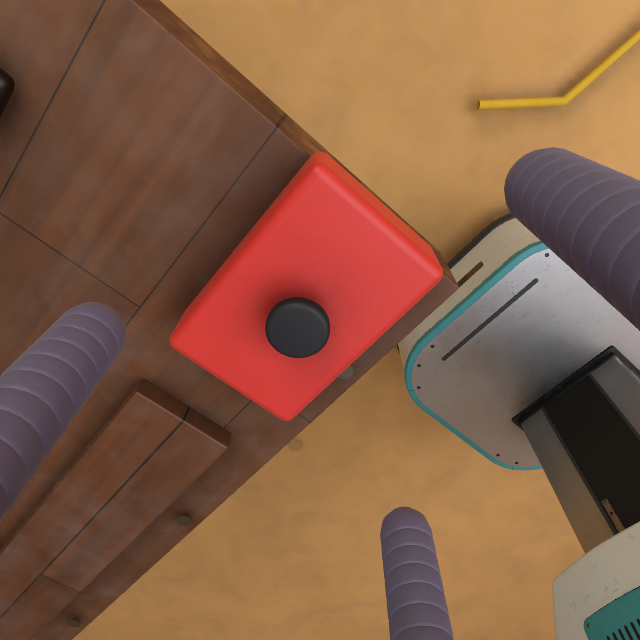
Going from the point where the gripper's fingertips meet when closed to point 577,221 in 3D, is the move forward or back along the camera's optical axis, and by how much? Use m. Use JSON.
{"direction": "back", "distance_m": 0.063}

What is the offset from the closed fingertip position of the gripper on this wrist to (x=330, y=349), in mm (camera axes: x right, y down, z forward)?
(2, 11, 229)

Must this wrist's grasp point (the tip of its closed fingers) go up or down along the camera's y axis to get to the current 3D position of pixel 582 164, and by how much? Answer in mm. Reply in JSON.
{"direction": "up", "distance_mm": 39}

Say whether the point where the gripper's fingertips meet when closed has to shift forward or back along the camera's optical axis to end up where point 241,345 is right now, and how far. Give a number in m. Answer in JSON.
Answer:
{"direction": "forward", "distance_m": 0.229}

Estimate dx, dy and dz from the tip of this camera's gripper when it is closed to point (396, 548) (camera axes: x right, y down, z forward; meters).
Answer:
(0.017, 0.059, 0.010)

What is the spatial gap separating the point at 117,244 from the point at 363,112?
0.815 metres

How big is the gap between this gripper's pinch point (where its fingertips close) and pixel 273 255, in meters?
0.205

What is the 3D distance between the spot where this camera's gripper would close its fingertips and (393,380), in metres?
1.282

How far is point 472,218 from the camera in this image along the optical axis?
1.168 meters

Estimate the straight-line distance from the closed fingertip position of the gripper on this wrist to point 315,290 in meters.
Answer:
0.208

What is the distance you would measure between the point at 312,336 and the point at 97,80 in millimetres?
227

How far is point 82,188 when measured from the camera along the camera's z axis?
371 mm

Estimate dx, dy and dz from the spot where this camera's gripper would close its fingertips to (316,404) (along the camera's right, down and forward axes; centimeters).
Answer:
(-1.0, 6.8, 32.3)

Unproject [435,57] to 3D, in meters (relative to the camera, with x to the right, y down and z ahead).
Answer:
(0.236, -0.537, 1.009)

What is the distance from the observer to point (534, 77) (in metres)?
1.022

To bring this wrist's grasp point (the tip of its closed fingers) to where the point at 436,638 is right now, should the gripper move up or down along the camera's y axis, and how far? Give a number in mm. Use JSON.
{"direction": "down", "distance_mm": 70}

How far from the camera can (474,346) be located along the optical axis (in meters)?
1.035

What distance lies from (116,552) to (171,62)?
49.1cm

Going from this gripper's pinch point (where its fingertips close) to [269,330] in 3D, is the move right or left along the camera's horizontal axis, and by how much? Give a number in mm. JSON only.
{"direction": "left", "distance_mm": 40}

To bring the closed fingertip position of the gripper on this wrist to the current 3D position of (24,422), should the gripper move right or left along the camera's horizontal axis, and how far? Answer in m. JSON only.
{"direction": "left", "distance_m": 0.060}
